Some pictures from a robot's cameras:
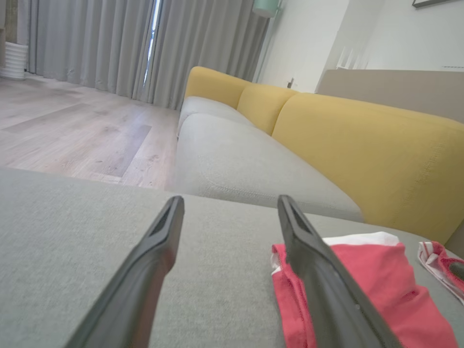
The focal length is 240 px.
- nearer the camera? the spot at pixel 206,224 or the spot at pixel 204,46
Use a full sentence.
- When the spot at pixel 206,224 and the spot at pixel 204,46 are compared by distance to the camera, the closer is the spot at pixel 206,224.
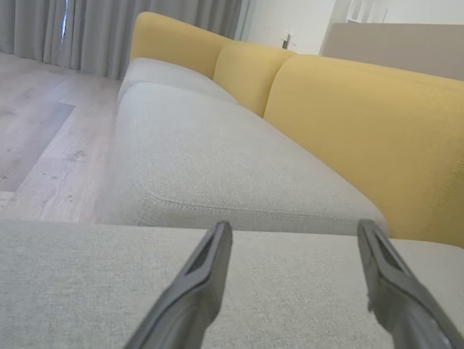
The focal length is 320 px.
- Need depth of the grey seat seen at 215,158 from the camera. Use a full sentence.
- The depth of the grey seat seen at 215,158 is 2.1ft.
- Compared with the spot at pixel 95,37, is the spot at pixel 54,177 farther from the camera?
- no
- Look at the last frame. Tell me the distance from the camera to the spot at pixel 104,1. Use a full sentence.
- The distance between the lens and the spot at pixel 104,1 is 10.3ft.
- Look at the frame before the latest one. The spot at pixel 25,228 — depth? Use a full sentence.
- The spot at pixel 25,228 lies at roughly 0.8ft from the camera.
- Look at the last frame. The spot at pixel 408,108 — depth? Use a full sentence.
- The camera is separated from the spot at pixel 408,108 by 2.4ft.
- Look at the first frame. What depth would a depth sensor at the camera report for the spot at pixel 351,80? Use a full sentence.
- The distance from the camera to the spot at pixel 351,80 comes out to 4.9ft.
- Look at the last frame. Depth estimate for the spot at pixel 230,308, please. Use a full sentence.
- The spot at pixel 230,308 has a depth from the camera of 0.8ft.
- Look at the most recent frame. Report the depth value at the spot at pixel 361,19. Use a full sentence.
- The scene depth at the spot at pixel 361,19 is 5.7ft.
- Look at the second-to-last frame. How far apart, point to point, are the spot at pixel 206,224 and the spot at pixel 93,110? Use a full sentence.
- Between the spot at pixel 206,224 and the spot at pixel 93,110, the distance is 7.7ft.
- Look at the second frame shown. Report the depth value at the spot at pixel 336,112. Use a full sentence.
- The spot at pixel 336,112 appears at a camera distance of 3.4ft.
